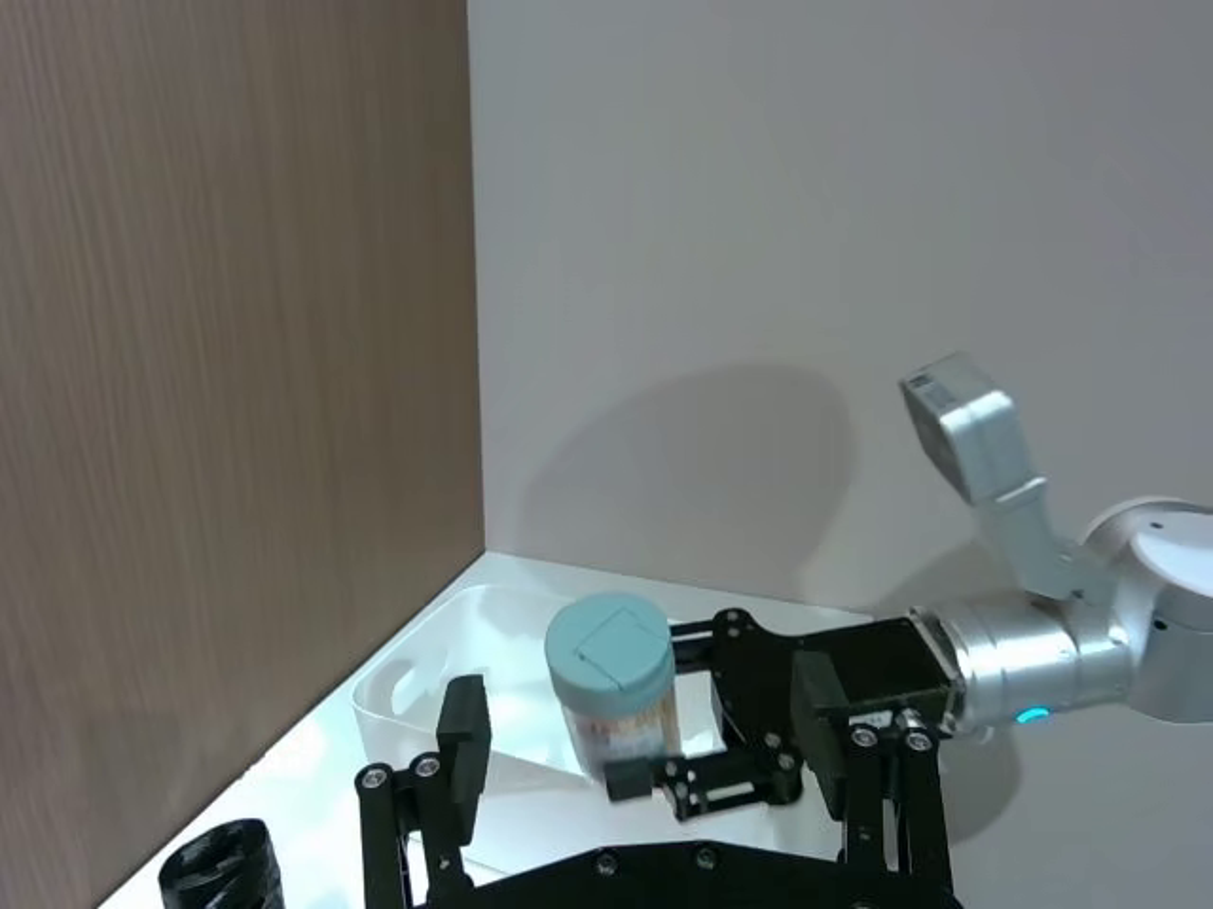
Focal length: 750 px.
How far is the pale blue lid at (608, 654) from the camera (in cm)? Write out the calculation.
Real size: about 4.8 cm
Edges: (548, 667), (669, 643)
Size in pixels = sqrt((669 - 548)^2 + (667 - 643)^2) = 123 px
Distance = focal length * real size / size in pixels = 750 * 4.8 / 123 = 29.3 cm
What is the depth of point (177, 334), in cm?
50.3
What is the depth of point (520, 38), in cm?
77.3
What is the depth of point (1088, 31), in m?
0.627
